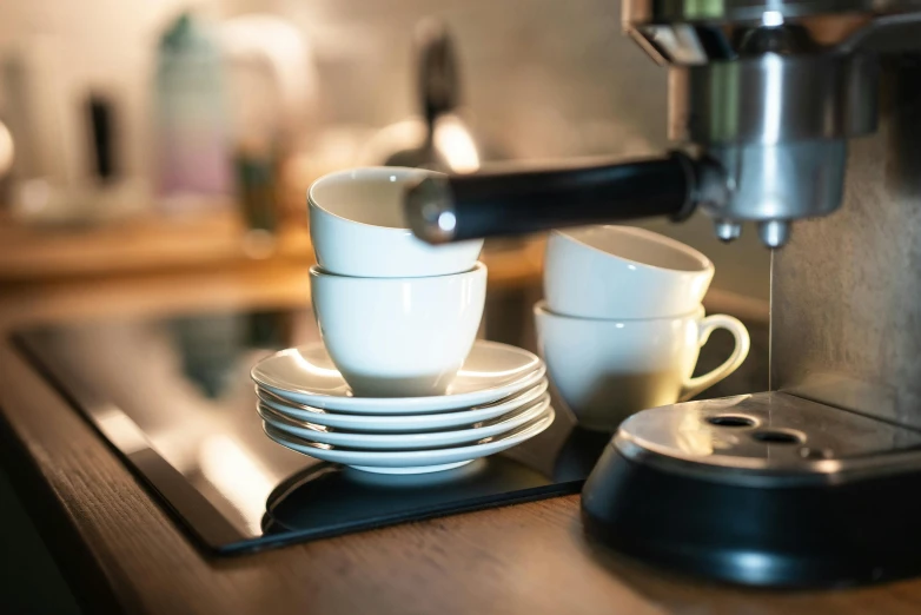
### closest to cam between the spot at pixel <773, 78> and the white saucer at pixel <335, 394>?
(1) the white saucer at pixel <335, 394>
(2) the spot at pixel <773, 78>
2

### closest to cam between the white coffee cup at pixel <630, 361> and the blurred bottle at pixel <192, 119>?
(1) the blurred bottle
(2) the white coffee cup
2

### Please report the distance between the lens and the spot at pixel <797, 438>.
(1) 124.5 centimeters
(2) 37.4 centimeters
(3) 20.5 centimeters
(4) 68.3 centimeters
4

